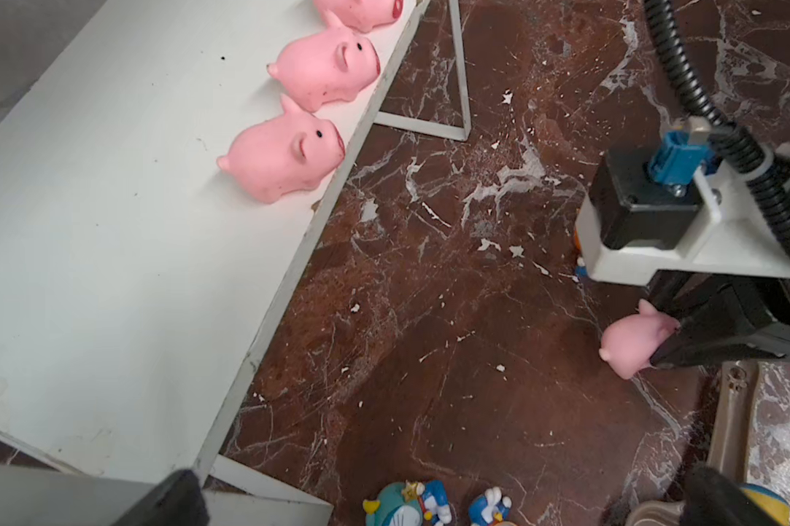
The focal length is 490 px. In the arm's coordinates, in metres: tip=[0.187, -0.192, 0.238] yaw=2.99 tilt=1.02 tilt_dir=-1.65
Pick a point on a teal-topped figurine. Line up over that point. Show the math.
Teal-topped figurine: at (410, 503)
Spot straight below the gripper: (487, 525)
Offset right in the picture ≈ -0.043 m
Offset up in the picture ≈ 0.012 m
Picture right, in the arm's axes = (cos(yaw), sin(yaw)) = (cos(2.99), sin(2.99)) = (-0.989, 0.151)
Picture up, in the arm's axes = (-sin(yaw), cos(yaw)) = (-0.151, -0.989)
Move = offset right × picture right + offset up × picture up = -0.043 × (-0.989, 0.151) + 0.012 × (-0.151, -0.989) = (0.041, -0.018) m
New position = tip + move = (0.187, -0.192) + (0.041, -0.018) = (0.228, -0.210) m
Length of the move = √(0.041² + (-0.018)²) = 0.045 m
Lined up to begin with (within 0.02 m)? 0.045 ≥ 0.02, so no
